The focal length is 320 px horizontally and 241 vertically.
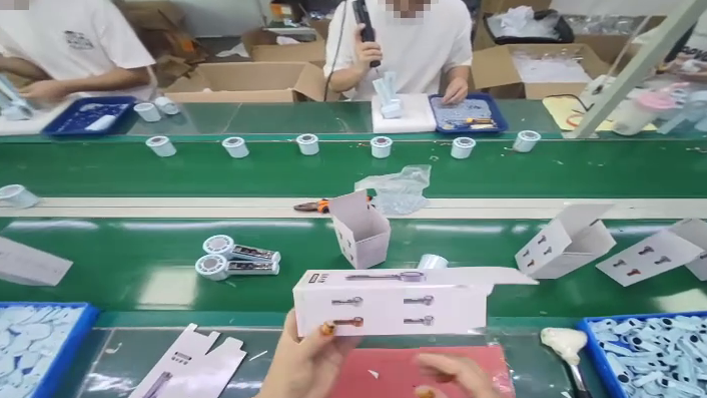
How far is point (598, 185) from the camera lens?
0.916m

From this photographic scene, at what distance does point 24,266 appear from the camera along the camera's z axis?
2.111ft

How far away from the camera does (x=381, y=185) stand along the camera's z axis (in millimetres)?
693

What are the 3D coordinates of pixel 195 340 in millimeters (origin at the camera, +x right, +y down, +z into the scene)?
(-296, 350, 567)

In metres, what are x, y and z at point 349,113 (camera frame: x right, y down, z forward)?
(-0.012, -0.419, 1.254)

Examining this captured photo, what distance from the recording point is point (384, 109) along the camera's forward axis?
1.078 m

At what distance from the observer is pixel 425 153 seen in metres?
0.973

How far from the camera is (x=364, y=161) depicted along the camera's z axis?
100.4 centimetres

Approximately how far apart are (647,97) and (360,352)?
1.170 meters

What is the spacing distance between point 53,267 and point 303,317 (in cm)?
71.6

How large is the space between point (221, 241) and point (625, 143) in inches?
46.23

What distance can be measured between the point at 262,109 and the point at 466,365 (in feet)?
3.908

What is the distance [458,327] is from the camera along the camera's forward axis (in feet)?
1.004

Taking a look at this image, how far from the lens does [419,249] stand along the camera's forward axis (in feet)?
3.257

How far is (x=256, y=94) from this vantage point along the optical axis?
1.675 m

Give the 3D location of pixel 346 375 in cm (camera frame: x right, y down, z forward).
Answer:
(-1.2, 39.4, 49.4)

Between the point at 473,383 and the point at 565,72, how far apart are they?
6.090ft

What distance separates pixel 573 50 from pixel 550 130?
3.265 feet
